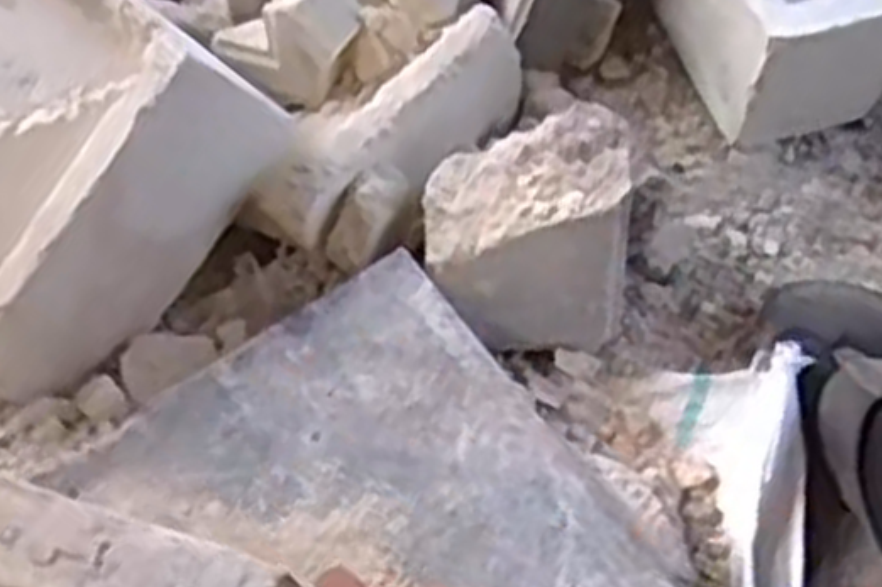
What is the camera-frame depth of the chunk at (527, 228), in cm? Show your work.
Edges: (572, 103), (572, 352)
Real span across the line of sight ≈ 13.5 cm
Span in the image = 352 - 103 = 249 px
Focal length ≈ 1350 px
Distance = focal length × real span / span in the image = 1350 × 13.5 / 249 = 73.2 cm
